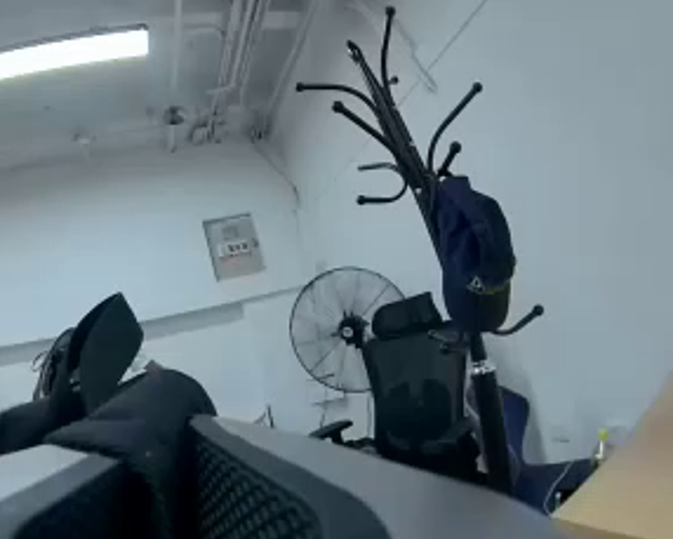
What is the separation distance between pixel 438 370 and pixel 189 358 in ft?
6.265

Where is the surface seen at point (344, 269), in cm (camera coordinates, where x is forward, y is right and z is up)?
(237.8, 5.4, 0.0)

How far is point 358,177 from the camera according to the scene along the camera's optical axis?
2.552 meters

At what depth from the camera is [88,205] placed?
2480mm

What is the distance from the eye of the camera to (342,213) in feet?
9.219

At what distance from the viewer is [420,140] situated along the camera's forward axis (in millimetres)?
2007

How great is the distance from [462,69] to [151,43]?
2062mm

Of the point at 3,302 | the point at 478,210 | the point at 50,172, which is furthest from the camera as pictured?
the point at 50,172

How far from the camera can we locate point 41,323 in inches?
82.90

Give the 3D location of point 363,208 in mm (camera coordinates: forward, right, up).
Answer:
(2593, 197, 425)

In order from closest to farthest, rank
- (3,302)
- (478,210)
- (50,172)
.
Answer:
(478,210), (3,302), (50,172)

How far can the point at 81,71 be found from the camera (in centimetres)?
193.3

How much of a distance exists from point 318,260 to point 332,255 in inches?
8.16

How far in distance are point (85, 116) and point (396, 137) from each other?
285.9 centimetres

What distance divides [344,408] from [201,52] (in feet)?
10.106

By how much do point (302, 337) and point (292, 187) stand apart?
158.6 cm

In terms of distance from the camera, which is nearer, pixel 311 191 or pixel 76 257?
pixel 76 257

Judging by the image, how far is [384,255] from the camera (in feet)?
8.250

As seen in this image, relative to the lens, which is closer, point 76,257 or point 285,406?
point 76,257

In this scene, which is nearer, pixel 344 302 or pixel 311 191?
pixel 344 302

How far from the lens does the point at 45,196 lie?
230.4 centimetres

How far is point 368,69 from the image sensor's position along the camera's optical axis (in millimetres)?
822

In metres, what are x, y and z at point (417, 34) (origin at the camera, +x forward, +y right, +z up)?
(1.761, 0.504, 1.195)
